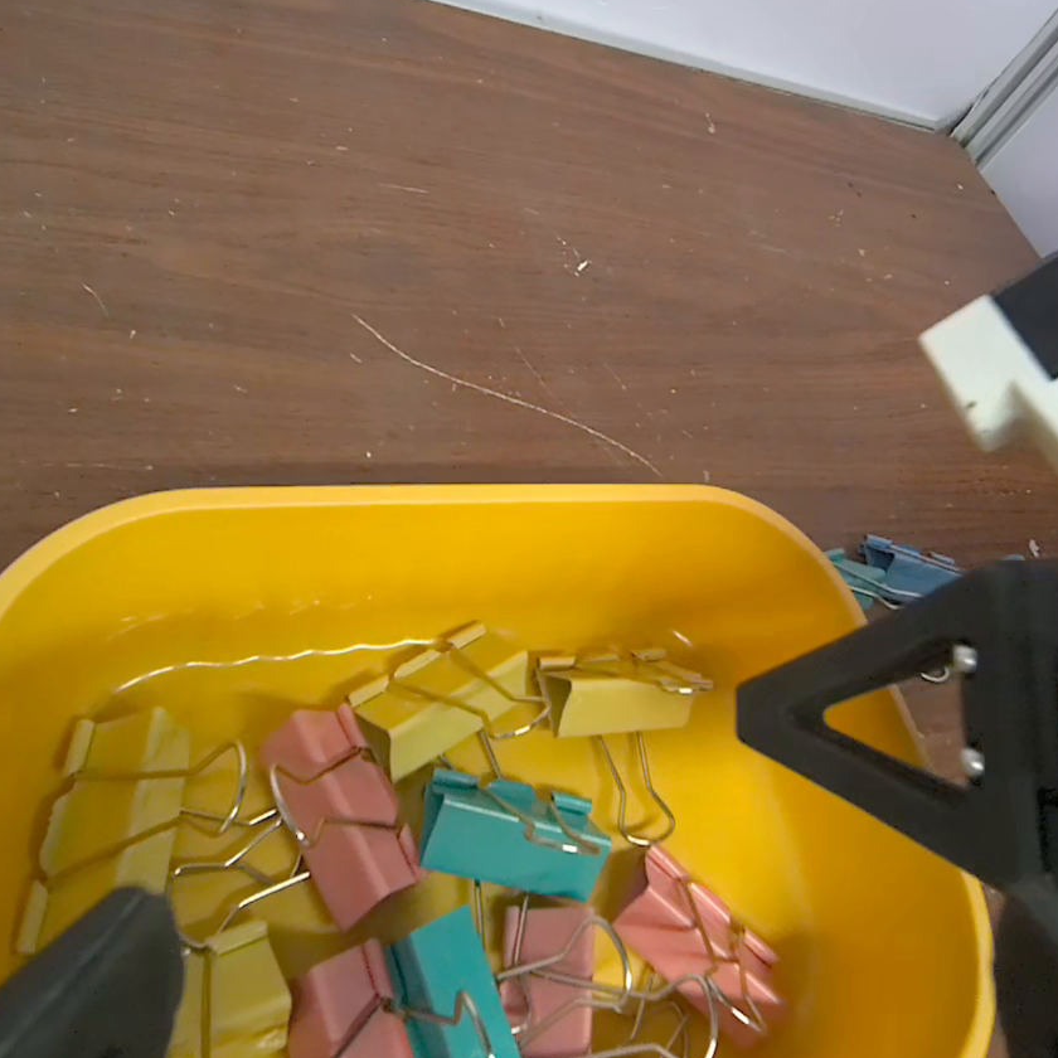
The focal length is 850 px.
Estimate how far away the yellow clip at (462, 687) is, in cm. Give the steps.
Real size ≈ 5.5 cm
Edge pixels: (366, 736), (528, 654)
Size in pixels = √((528 - 366)² + (736 - 654)²) = 182 px
Depth = focal length · real size / size in pixels = 850 · 5.5 / 182 = 25.7 cm
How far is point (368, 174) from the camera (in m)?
0.396
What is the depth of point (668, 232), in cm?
47.4
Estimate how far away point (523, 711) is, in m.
0.275
